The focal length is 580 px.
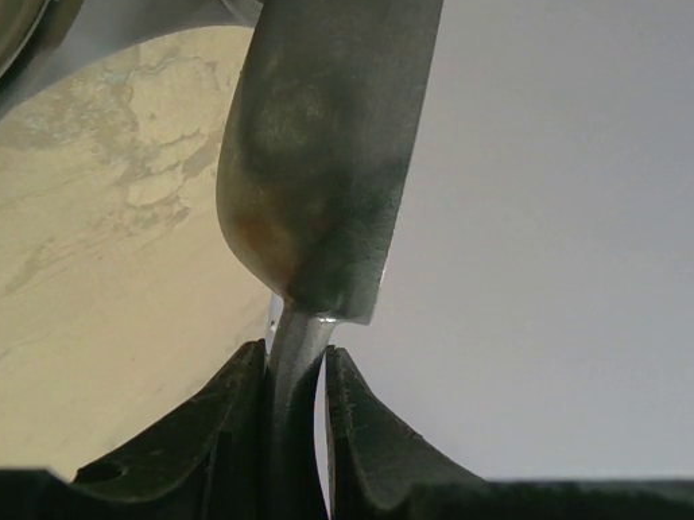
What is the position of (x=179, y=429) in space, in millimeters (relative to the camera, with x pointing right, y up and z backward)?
(-25, -26, -87)

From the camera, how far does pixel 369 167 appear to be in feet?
0.343

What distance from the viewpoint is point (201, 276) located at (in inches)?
18.52

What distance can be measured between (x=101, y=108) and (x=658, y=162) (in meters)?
0.247

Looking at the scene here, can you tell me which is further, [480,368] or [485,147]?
[480,368]

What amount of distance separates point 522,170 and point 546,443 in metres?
0.355

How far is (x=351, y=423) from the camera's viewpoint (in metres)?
0.091

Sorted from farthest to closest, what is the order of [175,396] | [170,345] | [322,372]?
[175,396] → [170,345] → [322,372]

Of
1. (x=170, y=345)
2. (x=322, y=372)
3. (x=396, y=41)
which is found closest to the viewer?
(x=396, y=41)

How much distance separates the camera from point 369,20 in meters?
0.104

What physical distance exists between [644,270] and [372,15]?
0.279 meters

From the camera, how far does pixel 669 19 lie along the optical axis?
22.3 cm

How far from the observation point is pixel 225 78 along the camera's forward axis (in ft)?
0.940

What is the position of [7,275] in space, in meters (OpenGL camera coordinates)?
(-0.153, -0.007, -0.254)

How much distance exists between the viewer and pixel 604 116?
0.273 meters

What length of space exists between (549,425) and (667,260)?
0.285m

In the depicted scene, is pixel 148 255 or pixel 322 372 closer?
pixel 322 372

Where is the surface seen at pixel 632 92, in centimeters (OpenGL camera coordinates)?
(12.4, 7.3, -25.5)

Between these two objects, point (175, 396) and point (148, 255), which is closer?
point (148, 255)

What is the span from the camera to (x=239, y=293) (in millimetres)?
600

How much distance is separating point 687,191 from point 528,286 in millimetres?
149

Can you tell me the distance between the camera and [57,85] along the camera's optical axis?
199mm

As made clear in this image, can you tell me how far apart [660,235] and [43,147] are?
0.958ft
